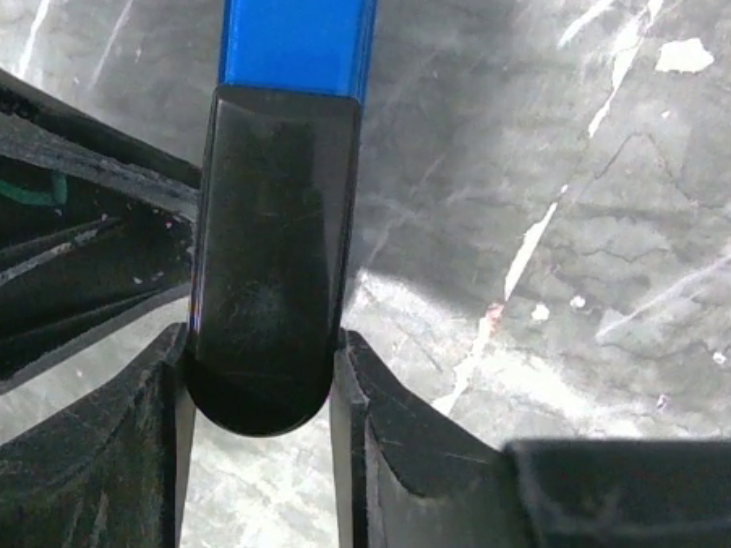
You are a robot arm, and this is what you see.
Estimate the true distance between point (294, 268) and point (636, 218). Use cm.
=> I'd say 7.4 centimetres.
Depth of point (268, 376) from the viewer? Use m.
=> Looks like 0.125 metres.
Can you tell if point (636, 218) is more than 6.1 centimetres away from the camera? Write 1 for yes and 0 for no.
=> 1
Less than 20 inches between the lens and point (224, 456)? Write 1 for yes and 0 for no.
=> 1
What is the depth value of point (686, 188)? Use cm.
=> Its depth is about 14.4 centimetres.
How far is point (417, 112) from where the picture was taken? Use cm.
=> About 16.5 centimetres from the camera.
